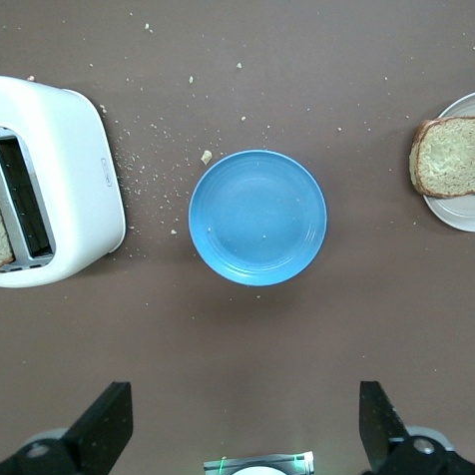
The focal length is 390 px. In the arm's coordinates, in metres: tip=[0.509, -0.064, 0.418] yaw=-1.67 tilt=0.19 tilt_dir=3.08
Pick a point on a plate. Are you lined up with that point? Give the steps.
Plate: pixel (258, 207)
Where the gripper would land: (261, 208)
Gap right in the image ≈ -0.004 m
Gap up in the image ≈ 0.002 m
Image right, in the arm's axes = (cos(yaw), sin(yaw)) = (cos(-1.67), sin(-1.67)) = (-0.099, -0.995)
Image up, in the arm's axes = (-sin(yaw), cos(yaw)) = (0.995, -0.099)
Move = gap right × image right + gap up × image up = -0.004 × (-0.099, -0.995) + 0.002 × (0.995, -0.099) = (0.002, 0.004) m
Target = tip + move = (0.509, -0.064) + (0.002, 0.004) = (0.511, -0.060) m
Length of the move = √(0.002² + 0.004²) = 0.004 m
Lined up (within 0.02 m)? 0.004 < 0.02, so yes
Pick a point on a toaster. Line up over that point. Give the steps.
Toaster: pixel (39, 137)
Where the gripper would land: (261, 208)
Gap right in the image ≈ -0.222 m
Gap up in the image ≈ 0.109 m
Image right, in the arm's axes = (cos(yaw), sin(yaw)) = (cos(-1.67), sin(-1.67)) = (-0.099, -0.995)
Image up, in the arm's axes = (-sin(yaw), cos(yaw)) = (0.995, -0.099)
Move = gap right × image right + gap up × image up = -0.222 × (-0.099, -0.995) + 0.109 × (0.995, -0.099) = (0.130, 0.210) m
Target = tip + move = (0.509, -0.064) + (0.130, 0.210) = (0.639, 0.146) m
Length of the move = √(0.130² + 0.210²) = 0.247 m
Lined up before the move (within 0.02 m)? 0.247 ≥ 0.02, so no
